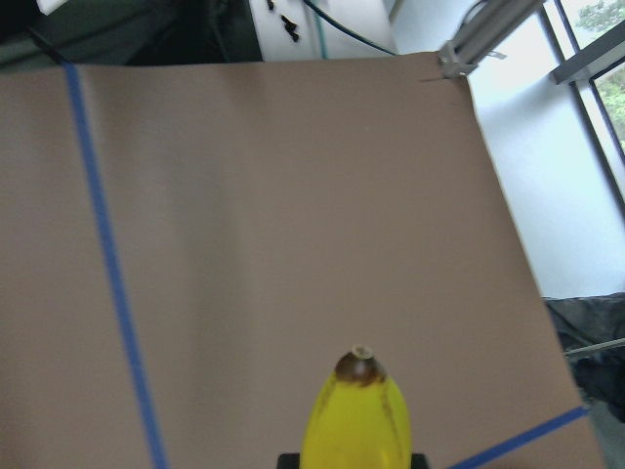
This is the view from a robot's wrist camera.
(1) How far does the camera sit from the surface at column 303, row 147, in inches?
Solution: It's 16.8 inches away.
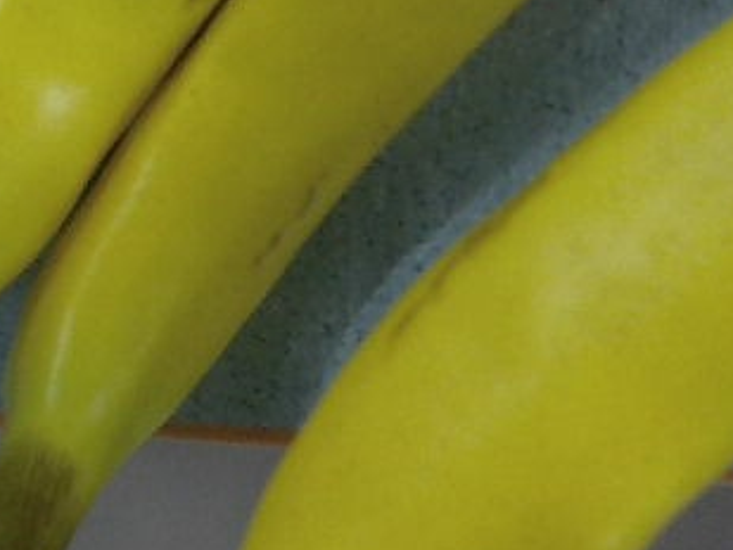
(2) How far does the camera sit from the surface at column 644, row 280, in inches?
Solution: It's 4.2 inches away.
